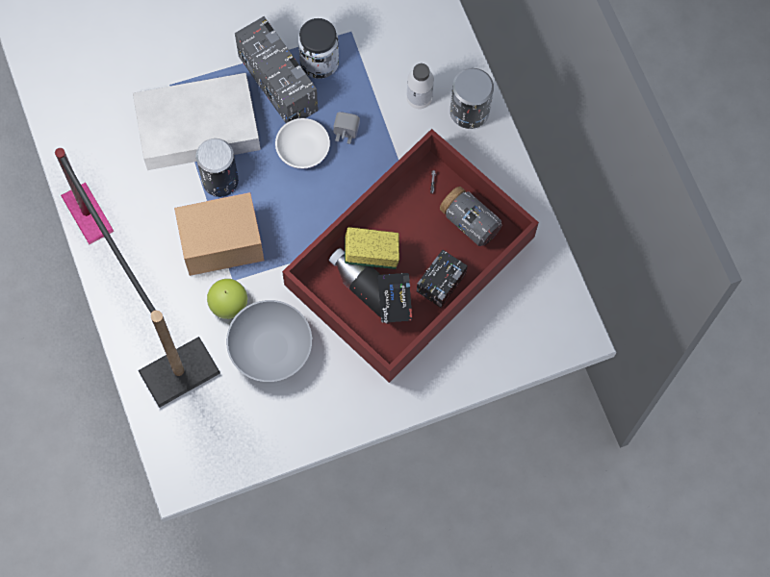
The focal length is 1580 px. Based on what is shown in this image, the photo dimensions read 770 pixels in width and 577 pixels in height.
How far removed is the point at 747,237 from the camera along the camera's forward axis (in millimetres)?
3882

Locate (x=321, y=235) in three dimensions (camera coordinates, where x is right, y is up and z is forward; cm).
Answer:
(-11.1, 9.4, 277.6)

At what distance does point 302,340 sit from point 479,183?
42.8cm

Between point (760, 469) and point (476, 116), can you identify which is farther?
point (760, 469)

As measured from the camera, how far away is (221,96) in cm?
288.2

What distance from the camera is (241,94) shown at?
288.4 cm

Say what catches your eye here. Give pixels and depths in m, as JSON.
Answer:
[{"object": "charger", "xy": [346, 126], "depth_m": 2.879}, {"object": "card", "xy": [395, 297], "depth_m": 2.743}]

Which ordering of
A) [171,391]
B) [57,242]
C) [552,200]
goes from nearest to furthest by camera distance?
[171,391] → [552,200] → [57,242]

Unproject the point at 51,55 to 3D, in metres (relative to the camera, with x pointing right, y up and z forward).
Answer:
(-0.625, 0.438, 2.965)

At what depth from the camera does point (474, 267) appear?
283.6 cm

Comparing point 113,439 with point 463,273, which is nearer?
point 463,273

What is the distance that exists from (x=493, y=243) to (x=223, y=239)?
486 mm

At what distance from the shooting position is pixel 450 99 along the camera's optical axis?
2946 millimetres

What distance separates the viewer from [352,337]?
271.7 cm

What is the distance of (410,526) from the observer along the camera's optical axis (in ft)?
11.946

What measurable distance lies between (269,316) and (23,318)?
1.203 meters

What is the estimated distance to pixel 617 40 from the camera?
2727 millimetres

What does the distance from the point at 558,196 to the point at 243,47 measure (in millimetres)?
895
